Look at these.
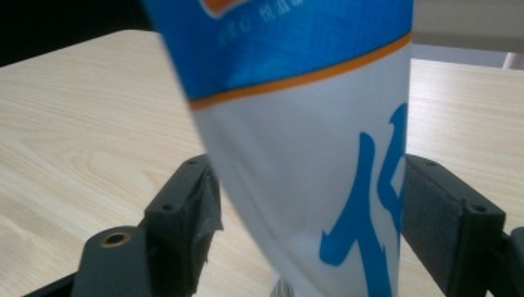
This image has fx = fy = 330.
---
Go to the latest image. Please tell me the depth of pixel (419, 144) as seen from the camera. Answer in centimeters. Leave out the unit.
26.3
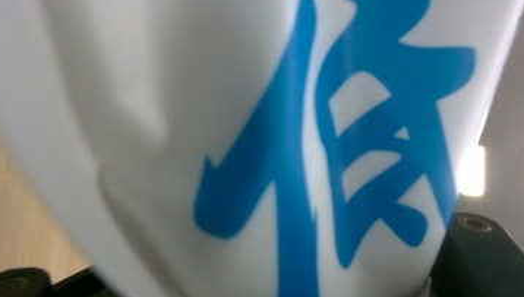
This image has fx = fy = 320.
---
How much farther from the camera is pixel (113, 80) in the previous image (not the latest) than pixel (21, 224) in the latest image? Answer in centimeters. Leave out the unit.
30.5
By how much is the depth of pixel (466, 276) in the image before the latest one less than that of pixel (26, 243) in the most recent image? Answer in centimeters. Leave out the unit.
7.4
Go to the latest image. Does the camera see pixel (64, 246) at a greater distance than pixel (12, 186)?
Yes
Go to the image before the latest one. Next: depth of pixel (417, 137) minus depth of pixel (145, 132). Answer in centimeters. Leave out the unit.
-5.1
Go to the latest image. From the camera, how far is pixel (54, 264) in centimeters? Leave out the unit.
15.8
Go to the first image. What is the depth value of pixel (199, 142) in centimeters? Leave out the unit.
29.6
